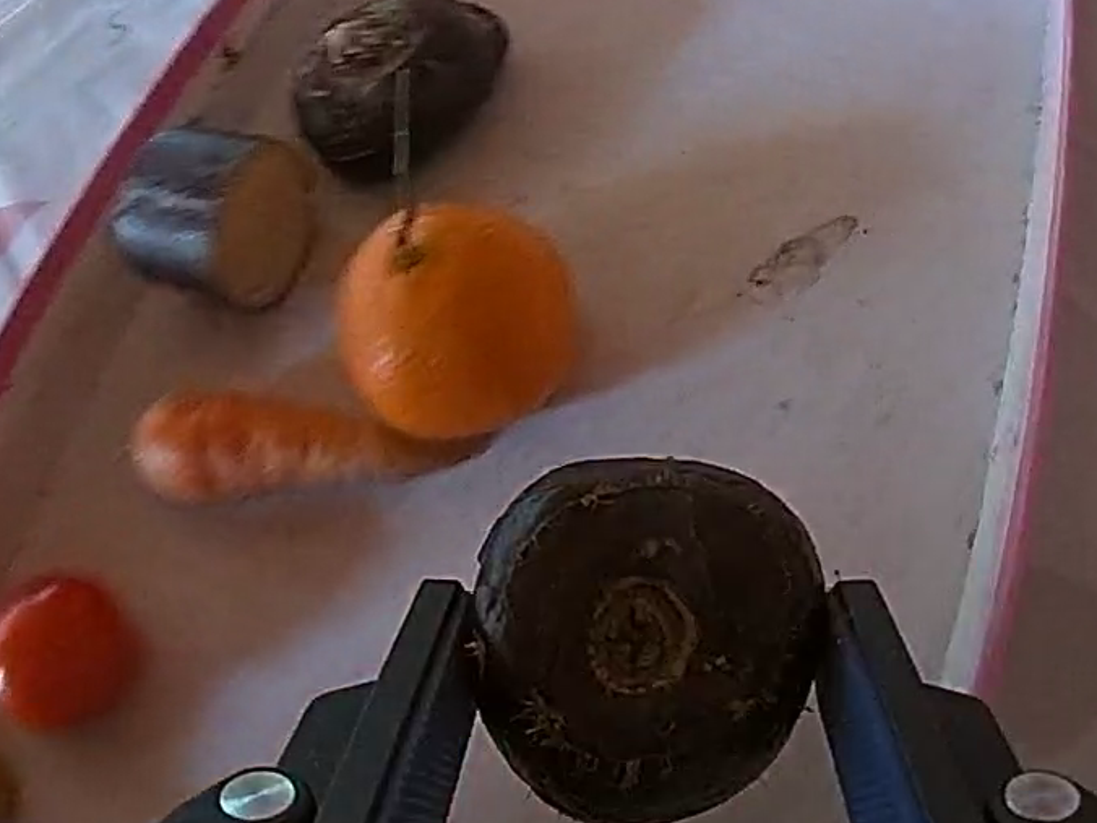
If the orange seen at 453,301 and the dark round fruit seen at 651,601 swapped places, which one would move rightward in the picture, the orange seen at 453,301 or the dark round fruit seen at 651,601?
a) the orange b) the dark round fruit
a)

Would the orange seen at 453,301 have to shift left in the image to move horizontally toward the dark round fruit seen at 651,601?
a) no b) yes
a)

